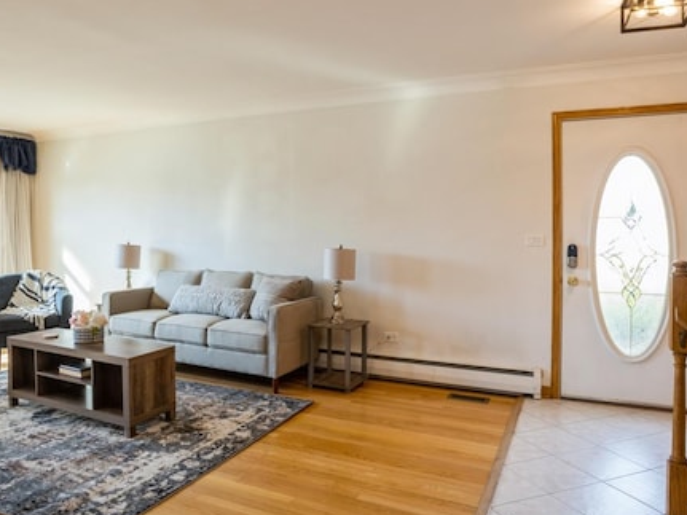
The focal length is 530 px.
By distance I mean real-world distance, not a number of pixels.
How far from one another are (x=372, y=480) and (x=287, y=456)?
53cm

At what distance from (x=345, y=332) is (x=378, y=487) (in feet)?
6.42

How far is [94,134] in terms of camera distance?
5.98 m

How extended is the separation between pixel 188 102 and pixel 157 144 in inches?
37.5

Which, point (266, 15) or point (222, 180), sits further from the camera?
point (222, 180)

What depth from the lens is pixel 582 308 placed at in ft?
13.4

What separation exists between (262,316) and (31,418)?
1.84 metres

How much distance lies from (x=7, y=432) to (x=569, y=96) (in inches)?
178

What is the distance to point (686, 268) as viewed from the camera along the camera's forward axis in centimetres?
230

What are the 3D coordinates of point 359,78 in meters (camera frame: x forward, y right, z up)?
(4.30, 0.12, 1.44)

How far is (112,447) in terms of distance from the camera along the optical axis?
2969 mm

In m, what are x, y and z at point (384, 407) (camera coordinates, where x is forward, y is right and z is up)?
(3.90, 0.30, -1.11)

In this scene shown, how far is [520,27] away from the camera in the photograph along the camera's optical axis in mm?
3283

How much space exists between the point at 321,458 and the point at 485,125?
2868mm

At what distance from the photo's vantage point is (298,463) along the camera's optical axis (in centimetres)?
289

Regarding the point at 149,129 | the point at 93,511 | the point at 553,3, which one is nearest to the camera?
the point at 93,511

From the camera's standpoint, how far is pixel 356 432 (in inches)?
133

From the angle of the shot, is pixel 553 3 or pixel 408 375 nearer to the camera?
pixel 553 3

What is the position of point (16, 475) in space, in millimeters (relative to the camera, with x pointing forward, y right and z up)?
(2583, -1671, -1117)

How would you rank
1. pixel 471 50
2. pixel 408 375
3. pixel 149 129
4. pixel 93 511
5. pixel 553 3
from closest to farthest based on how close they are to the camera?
1. pixel 93 511
2. pixel 553 3
3. pixel 471 50
4. pixel 408 375
5. pixel 149 129

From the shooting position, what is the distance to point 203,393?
13.3 ft

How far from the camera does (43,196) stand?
250 inches
